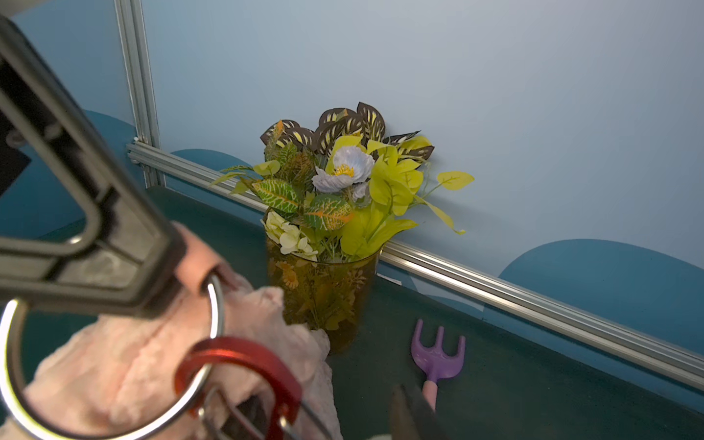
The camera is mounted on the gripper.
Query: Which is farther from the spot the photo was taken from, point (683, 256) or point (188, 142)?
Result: point (188, 142)
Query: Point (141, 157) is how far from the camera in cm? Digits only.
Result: 72.3
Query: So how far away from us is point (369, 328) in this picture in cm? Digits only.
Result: 53.8
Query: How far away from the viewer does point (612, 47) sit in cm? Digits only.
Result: 40.6
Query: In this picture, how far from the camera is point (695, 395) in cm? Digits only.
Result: 51.8
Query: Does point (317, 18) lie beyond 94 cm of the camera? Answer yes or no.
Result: no
